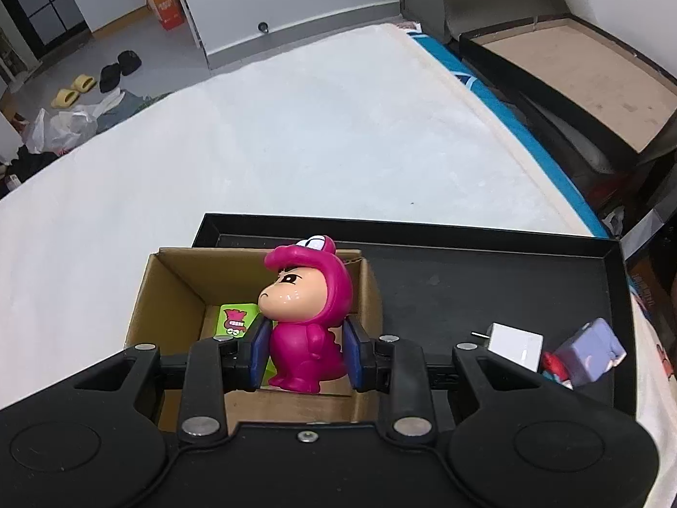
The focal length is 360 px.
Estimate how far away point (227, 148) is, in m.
0.433
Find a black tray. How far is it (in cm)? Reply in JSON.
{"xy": [446, 282], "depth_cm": 29.1}
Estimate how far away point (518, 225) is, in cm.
31.0
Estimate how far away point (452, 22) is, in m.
0.556
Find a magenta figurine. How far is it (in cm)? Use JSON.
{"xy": [312, 292], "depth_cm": 12.2}
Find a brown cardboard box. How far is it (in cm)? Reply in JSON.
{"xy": [185, 286], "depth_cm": 27.4}
